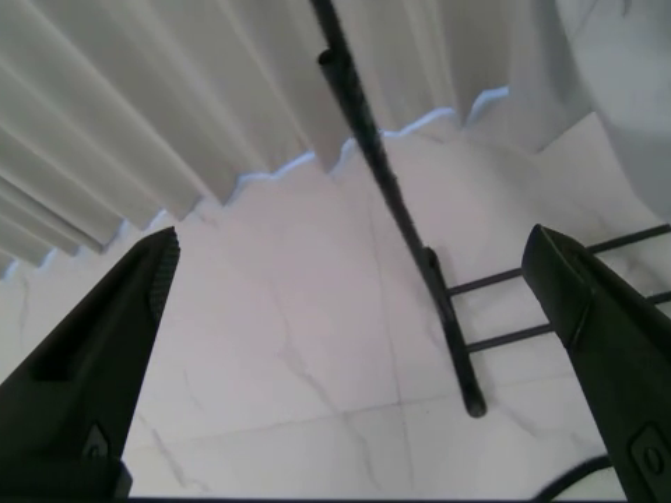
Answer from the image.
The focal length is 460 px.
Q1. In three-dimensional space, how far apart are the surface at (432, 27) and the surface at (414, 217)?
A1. about 47.1 centimetres

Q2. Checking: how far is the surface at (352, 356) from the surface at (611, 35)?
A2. about 81.3 centimetres

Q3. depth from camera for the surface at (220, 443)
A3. about 109.0 centimetres

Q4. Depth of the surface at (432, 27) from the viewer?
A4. about 112.2 centimetres

